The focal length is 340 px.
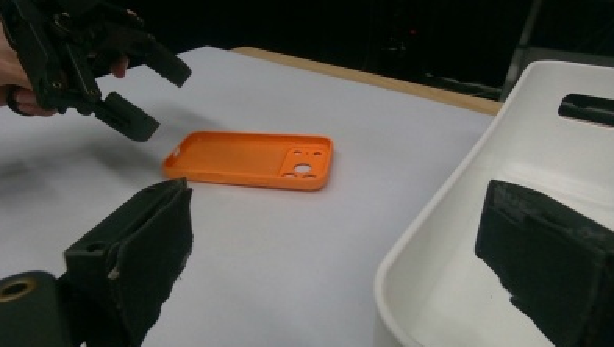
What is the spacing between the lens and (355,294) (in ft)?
0.672

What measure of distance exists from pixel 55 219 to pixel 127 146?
113mm

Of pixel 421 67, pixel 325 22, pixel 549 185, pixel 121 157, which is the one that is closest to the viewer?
pixel 549 185

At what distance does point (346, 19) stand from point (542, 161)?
4.644ft

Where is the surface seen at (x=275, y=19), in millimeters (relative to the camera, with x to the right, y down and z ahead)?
(-143, -703, 1552)

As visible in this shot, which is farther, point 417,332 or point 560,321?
point 417,332

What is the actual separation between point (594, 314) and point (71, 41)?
0.308 meters

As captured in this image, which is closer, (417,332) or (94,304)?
(94,304)

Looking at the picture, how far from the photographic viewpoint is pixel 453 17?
5.922 feet

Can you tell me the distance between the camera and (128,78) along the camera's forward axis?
1.721ft

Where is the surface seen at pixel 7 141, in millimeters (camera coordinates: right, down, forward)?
(-333, -35, 366)

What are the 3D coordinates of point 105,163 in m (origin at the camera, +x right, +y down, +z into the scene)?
(-0.198, -0.010, 0.327)

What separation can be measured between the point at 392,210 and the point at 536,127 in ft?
0.463

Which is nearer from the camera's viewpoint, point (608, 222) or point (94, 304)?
point (94, 304)

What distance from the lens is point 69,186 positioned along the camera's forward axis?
297mm

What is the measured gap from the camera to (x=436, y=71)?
6.531 feet

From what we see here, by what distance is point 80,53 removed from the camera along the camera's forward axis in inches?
9.41

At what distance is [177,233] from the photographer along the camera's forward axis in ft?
0.268

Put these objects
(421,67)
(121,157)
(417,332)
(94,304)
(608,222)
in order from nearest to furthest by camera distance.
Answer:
1. (94,304)
2. (417,332)
3. (608,222)
4. (121,157)
5. (421,67)

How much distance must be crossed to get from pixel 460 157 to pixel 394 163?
0.213 ft

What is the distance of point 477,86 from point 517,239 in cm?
216.8

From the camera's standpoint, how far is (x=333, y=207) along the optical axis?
0.270 meters

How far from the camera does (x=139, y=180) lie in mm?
304
